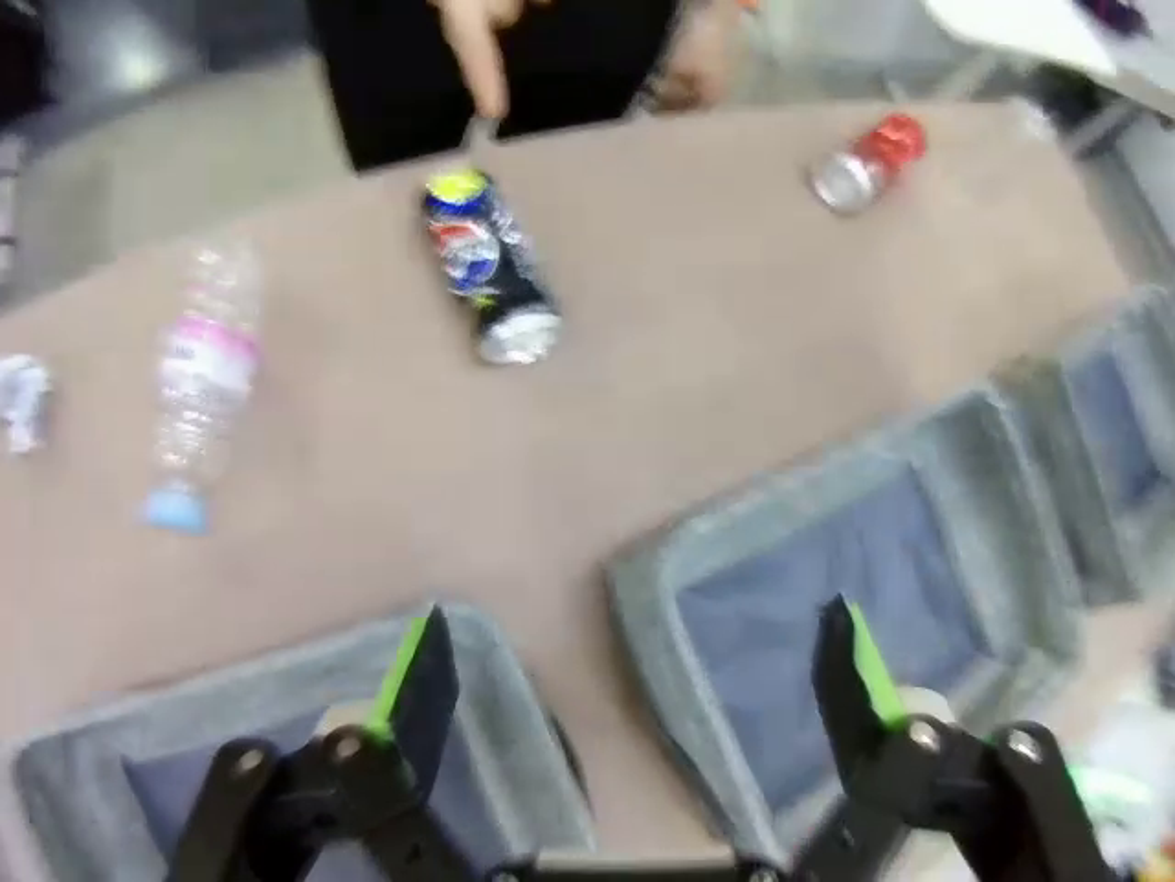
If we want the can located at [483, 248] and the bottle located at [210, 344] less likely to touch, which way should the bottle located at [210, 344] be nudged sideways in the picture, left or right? Left.
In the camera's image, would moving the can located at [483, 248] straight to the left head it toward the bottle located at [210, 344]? Yes.
